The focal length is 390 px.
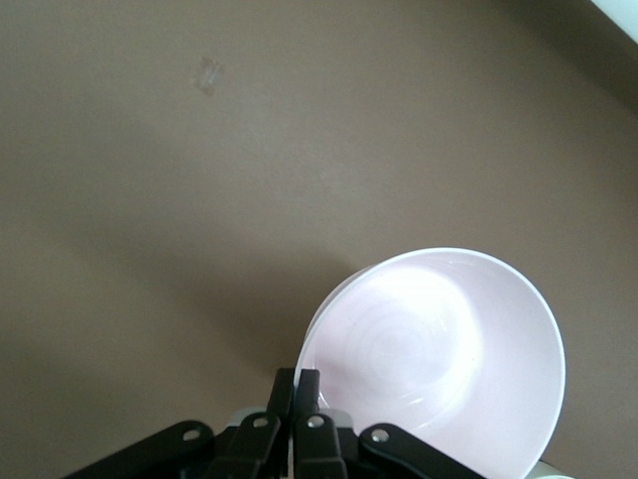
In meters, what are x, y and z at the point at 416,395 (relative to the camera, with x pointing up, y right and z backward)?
(-0.080, 0.050, -0.197)

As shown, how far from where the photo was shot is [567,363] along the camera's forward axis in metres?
0.388

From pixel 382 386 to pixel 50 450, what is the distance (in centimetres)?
33.5

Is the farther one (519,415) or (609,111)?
(609,111)

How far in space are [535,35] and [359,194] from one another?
225 millimetres

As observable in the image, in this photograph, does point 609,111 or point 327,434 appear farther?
point 609,111

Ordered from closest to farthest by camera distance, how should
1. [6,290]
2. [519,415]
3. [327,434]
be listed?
1. [327,434]
2. [519,415]
3. [6,290]

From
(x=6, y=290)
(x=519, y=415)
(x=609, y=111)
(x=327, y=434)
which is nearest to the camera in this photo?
(x=327, y=434)

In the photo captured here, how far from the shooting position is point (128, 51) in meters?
0.337

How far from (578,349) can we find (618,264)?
0.094m

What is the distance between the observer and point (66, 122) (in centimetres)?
33.6

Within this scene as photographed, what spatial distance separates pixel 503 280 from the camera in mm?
171

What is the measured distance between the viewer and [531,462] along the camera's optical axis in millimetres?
157

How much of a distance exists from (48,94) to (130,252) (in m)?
0.150

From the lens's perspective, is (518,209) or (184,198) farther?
(518,209)

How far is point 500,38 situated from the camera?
363 millimetres

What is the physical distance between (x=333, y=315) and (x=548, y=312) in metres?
0.093

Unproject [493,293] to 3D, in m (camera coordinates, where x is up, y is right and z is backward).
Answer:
(-0.025, 0.081, -0.179)

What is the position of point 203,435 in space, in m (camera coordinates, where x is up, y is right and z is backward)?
(-0.055, -0.033, -0.109)

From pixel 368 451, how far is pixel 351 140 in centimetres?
29.3

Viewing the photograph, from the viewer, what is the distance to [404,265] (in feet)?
0.613

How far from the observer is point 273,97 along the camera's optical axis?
1.145 feet

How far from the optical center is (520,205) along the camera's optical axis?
1.228 ft
